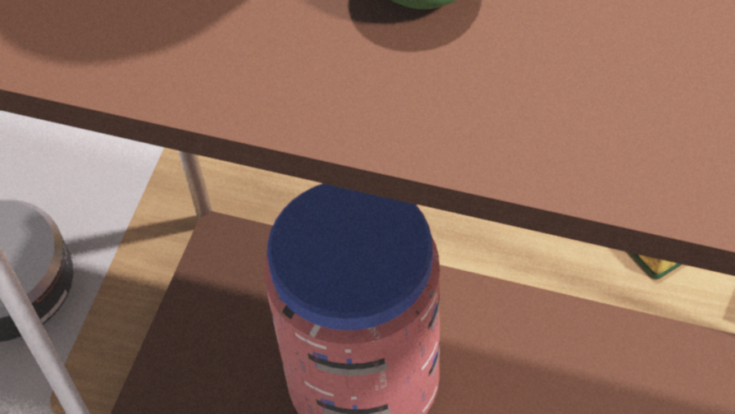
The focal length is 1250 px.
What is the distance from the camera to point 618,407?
2.250 ft

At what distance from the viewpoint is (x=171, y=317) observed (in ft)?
2.397

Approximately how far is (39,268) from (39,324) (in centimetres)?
16.2

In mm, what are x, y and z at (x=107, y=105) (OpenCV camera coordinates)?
(-85, -33, 409)

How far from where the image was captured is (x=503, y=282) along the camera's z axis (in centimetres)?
73.4

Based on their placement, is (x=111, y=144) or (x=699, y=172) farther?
(x=111, y=144)

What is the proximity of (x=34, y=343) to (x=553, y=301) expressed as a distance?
301 millimetres

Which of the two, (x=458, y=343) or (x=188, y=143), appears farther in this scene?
(x=458, y=343)

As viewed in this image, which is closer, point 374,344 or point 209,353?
point 374,344

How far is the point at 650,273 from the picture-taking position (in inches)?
29.31

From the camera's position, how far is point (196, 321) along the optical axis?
0.728 metres

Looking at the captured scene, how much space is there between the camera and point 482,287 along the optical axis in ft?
2.404

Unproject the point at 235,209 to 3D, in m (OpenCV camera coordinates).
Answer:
(-0.084, 0.002, 0.787)

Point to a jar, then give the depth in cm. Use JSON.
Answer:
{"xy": [355, 303], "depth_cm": 56.8}

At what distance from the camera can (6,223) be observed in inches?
29.44

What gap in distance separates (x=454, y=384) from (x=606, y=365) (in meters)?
0.086

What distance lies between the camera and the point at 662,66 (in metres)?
0.408

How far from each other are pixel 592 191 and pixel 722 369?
1.159 ft
